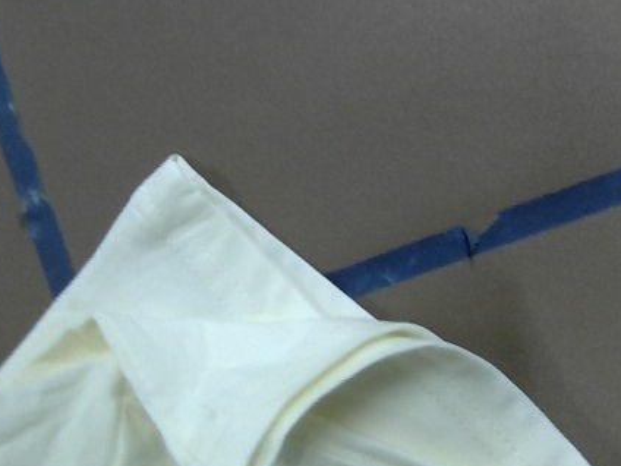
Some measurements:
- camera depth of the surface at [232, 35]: 0.211 m
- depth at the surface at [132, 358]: 0.199 m
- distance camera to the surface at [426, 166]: 0.198 m
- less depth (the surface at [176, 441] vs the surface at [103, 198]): The surface at [176, 441]
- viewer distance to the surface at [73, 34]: 0.222 m
